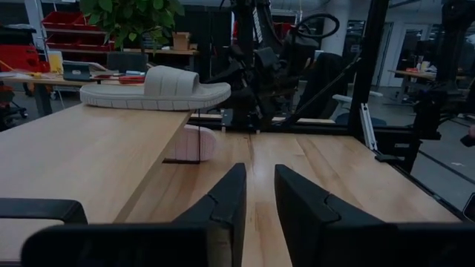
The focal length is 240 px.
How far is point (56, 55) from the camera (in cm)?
256.9
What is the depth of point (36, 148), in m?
0.224
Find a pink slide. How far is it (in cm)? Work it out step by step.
Position in the image: (187, 151)
Opposite edges: (190, 160), (193, 126)
Span in the image = sqrt((193 - 190)**2 + (160 - 126)**2) = 34 px
Physical span ~ 8.1 cm
Depth = focal length * physical span / span in the image = 240 * 8.1 / 34 = 57.2 cm
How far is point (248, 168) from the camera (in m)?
0.533
